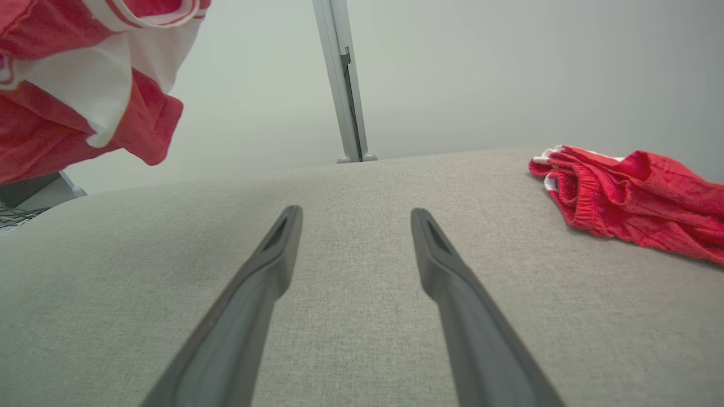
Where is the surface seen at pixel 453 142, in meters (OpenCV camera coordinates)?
(0.235, -0.145, 0.690)

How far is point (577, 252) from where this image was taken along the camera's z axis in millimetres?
228

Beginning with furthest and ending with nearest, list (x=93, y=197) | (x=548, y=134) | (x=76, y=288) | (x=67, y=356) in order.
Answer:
(x=548, y=134) > (x=93, y=197) > (x=76, y=288) > (x=67, y=356)

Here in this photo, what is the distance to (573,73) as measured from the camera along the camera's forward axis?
1.867ft

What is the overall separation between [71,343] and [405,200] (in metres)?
0.35

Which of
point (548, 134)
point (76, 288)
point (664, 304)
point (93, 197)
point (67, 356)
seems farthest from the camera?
point (548, 134)

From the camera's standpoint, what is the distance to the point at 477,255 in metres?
0.24

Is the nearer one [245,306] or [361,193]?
[245,306]

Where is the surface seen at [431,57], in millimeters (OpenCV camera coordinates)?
(153, -307, 586)

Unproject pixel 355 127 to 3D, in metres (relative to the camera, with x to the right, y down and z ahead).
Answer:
(-0.012, -0.186, 0.703)

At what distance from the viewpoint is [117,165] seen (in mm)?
843

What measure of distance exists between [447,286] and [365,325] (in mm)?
145

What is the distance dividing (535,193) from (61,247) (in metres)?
0.61

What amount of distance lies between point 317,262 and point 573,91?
2.217ft

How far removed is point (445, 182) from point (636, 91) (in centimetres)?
58.5

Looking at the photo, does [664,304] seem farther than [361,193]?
No

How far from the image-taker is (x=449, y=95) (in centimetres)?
62.7

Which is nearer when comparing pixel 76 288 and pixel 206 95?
pixel 76 288

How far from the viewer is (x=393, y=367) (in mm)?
178

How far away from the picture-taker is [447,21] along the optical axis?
545 millimetres

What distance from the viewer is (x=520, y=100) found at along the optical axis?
61.3 centimetres

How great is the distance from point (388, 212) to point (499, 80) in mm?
484

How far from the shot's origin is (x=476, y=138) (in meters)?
0.68
